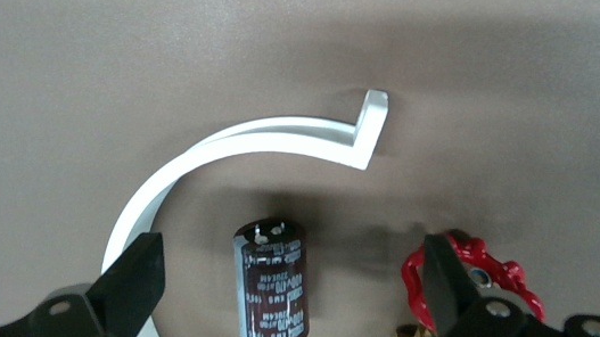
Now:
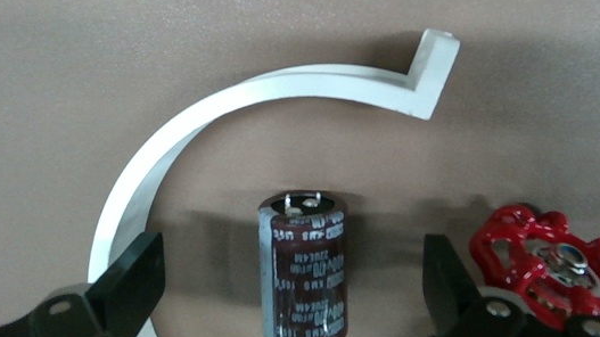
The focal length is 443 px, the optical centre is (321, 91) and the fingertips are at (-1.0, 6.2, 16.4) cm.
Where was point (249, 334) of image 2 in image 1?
[233, 333]
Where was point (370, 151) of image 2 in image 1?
[327, 187]
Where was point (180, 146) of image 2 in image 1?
[170, 186]
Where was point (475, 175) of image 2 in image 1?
[414, 206]
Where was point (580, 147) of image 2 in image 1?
[501, 183]
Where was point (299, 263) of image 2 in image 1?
[264, 282]
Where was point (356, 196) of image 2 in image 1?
[317, 222]
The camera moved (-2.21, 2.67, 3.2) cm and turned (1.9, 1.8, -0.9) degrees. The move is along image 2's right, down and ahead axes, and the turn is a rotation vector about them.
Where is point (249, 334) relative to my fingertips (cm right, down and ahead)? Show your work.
In image 1: (233, 333)
Lens distortion: small
With the camera's turn undone = (233, 333) rotated by (-1.9, -1.8, 0.9) degrees = (213, 353)
Disparity in x = 213 - 249 = -36 px
Pixels from centre = 213 - 321 = -108 px
Depth = (focal length · move right - pixels from centre · move ahead) / disparity = (443 · (-2.21) - (-108) · 3.2) / (-36) = (-979.03 - (-345.6)) / (-36) = -633.43 / (-36) = 17.6 cm
Right of the camera = (x - centre x) · depth / focal length = (249 - 321) · 17.6 / 443 = -2.9 cm
Down from the camera = (y - centre y) · depth / focal length = (334 - 91) · 17.6 / 443 = 9.7 cm
From the fingertips = (right, down, depth) - fingertips = (-2.9, 9.7, 17.6) - (-1.0, 6.2, 16.4) = (-1.9, 3.5, 1.2) cm
Is that point where the fingertips would close? no
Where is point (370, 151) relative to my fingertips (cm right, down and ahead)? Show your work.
In image 1: (327, 187)
Lens distortion: small
With the camera's turn undone = (327, 187) rotated by (-1.9, -1.8, 0.9) degrees = (311, 202)
Disparity in x = 311 - 370 = -59 px
Pixels from centre = 311 - 321 = -10 px
Depth = (focal length · move right - pixels from centre · move ahead) / disparity = (443 · (-2.21) - (-10) · 3.2) / (-59) = (-979.03 - (-32)) / (-59) = -947.03 / (-59) = 16.1 cm
Right of the camera = (x - centre x) · depth / focal length = (370 - 321) · 16.1 / 443 = 1.8 cm
Down from the camera = (y - centre y) · depth / focal length = (151 - 91) · 16.1 / 443 = 2.2 cm
From the fingertips = (right, down, depth) - fingertips = (1.8, 2.2, 16.1) - (-1.0, 6.2, 16.4) = (2.8, -4.0, -0.3) cm
Is that point where the fingertips would close? no
